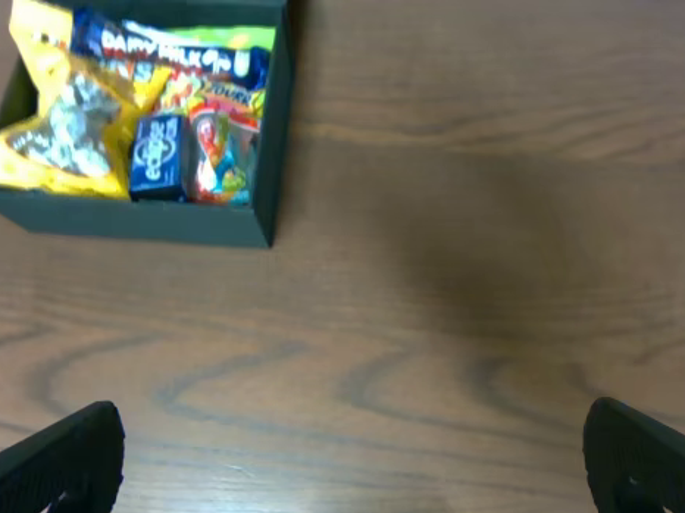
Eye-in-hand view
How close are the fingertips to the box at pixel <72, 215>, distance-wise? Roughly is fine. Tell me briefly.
33 cm, roughly.
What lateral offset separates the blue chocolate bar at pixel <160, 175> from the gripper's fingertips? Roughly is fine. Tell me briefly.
Maybe 14 cm left.
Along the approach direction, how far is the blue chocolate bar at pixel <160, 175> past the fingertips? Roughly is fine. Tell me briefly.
26 cm forward.
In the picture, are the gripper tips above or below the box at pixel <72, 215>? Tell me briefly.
The gripper tips appear below the box at pixel <72, 215> in the picture.
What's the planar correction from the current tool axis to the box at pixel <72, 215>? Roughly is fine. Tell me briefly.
Go 20 cm left and 4 cm down.
